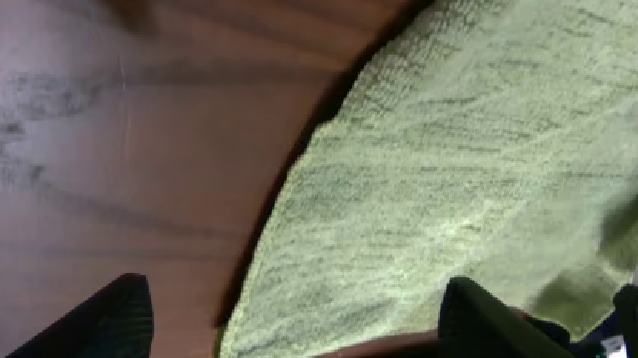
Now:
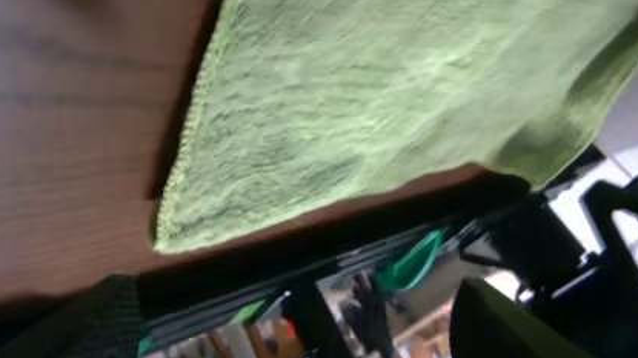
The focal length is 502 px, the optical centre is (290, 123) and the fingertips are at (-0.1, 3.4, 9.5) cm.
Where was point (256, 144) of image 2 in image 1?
[301, 289]
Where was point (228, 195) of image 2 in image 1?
[276, 329]
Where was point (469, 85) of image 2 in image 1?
[486, 243]
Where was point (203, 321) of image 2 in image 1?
out of view
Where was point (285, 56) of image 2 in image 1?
[322, 228]
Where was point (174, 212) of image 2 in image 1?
[233, 341]
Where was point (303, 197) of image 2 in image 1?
[340, 334]
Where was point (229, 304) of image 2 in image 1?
out of view
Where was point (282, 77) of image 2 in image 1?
[320, 242]
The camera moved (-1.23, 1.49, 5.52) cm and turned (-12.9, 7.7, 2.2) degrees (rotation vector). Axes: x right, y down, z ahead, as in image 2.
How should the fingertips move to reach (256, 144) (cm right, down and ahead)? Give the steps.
Same point in image 1: (301, 289)
Lens distortion: small
Corrected for the turn = (301, 289) rotated by (12.9, -7.7, -2.2) degrees = (238, 172)
Disparity in y = 172 - 144 = 28 px
Pixels from centre = 172 - 123 = 49 px
Depth = (focal length * move down - pixels from centre * move ahead) / disparity = (502 * 1.49 - 49 * 5.52) / 28 = (747.98 - 270.48) / 28 = 477.5 / 28 = 17.1 cm
Right of the camera = (x - centre x) * depth / focal length = (256 - 290) * 17.1 / 502 = -1.2 cm
Down from the camera = (y - centre y) * depth / focal length = (144 - 123) * 17.1 / 502 = 0.7 cm
From the fingertips = (right, down, depth) - fingertips = (-1.2, 0.7, 17.1) - (-0.1, 3.4, 9.5) = (-1.1, -2.7, 7.6) cm
Between the fingers? no
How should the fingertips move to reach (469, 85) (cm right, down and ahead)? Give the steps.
Same point in image 1: (486, 243)
Lens distortion: small
Corrected for the turn = (486, 243) rotated by (12.9, -7.7, -2.2) degrees = (410, 119)
Disparity in x = 410 - 469 = -59 px
Pixels from centre = 410 - 290 = 120 px
Depth = (focal length * move right - pixels from centre * move ahead) / disparity = (502 * (-1.23) - 120 * 5.52) / (-59) = (-617.46 - 662.4) / (-59) = -1279.86 / (-59) = 21.7 cm
Right of the camera = (x - centre x) * depth / focal length = (469 - 290) * 21.7 / 502 = 7.7 cm
Down from the camera = (y - centre y) * depth / focal length = (85 - 123) * 21.7 / 502 = -1.6 cm
From the fingertips = (right, down, depth) - fingertips = (7.7, -1.6, 21.7) - (-0.1, 3.4, 9.5) = (7.8, -5.0, 12.2) cm
Between the fingers? no
